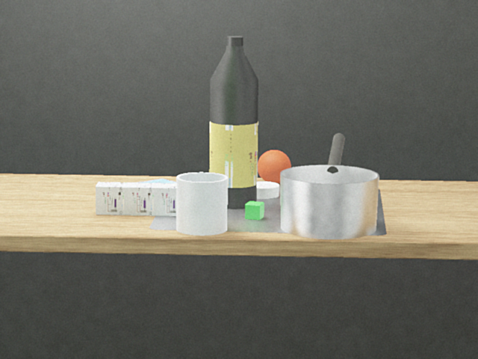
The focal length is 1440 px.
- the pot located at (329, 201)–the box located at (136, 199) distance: 0.4 metres.
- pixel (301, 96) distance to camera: 3.2 metres.
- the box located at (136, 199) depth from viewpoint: 2.6 metres.
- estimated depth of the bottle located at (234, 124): 2.6 metres.
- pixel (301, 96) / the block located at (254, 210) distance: 0.7 metres.
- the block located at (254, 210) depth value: 2.6 metres.
